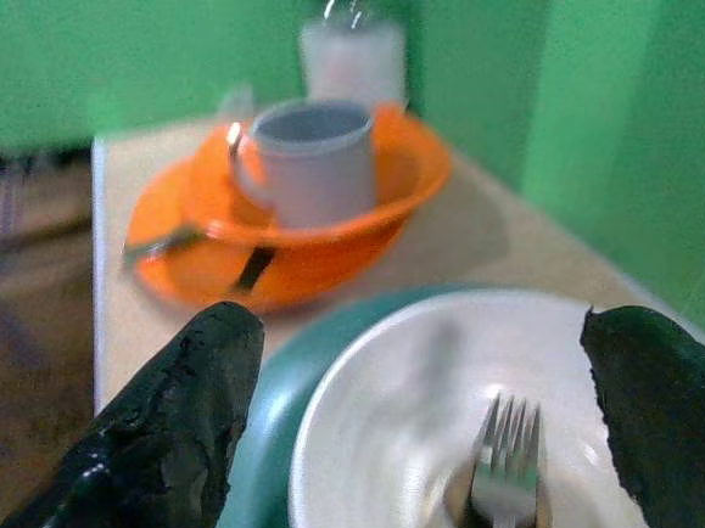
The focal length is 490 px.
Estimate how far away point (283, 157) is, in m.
0.280
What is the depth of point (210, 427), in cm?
7.3
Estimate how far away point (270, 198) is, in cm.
30.7
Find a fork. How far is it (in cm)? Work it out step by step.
Pixel: (504, 487)
Opposite edges: (472, 489), (536, 492)
Size in the image = sqrt((536 - 472)^2 + (492 - 489)^2) = 64 px
Actual size: about 2.4 cm
Distance = focal length * actual size / size in the image = 490 * 2.4 / 64 = 18.4 cm
